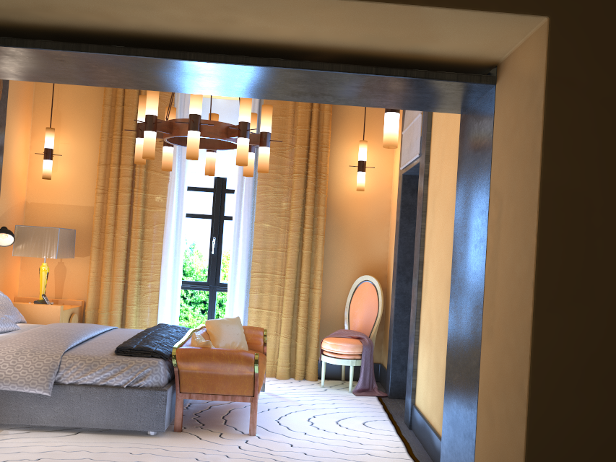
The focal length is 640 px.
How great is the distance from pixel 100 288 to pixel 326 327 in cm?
240

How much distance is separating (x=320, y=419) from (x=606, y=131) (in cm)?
363

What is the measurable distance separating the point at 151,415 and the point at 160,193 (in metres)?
2.92

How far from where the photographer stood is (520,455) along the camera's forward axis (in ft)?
7.11

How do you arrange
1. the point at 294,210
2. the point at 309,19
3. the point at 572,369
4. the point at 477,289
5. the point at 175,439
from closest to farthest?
1. the point at 572,369
2. the point at 309,19
3. the point at 477,289
4. the point at 175,439
5. the point at 294,210

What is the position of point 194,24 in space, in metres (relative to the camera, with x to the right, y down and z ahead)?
(-0.44, -0.80, 2.52)

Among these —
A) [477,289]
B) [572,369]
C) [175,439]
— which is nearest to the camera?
[572,369]

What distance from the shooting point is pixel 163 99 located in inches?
267

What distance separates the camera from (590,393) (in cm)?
214

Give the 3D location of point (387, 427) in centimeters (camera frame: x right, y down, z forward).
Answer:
(62, 155, 500)

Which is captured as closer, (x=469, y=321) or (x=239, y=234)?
(x=469, y=321)

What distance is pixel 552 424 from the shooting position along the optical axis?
2.13m

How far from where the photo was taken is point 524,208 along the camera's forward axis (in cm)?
229

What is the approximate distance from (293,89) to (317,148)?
3760 millimetres

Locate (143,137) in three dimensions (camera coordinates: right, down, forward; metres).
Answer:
(-1.28, -0.72, 5.01)

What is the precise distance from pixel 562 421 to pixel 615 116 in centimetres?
106

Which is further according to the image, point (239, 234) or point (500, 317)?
point (239, 234)

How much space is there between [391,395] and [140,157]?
3.19 m

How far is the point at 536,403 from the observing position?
7.00ft

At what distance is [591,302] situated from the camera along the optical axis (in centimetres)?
215

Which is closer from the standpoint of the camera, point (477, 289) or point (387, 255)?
point (477, 289)

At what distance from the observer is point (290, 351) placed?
6754 mm

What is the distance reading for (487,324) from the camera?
8.63ft
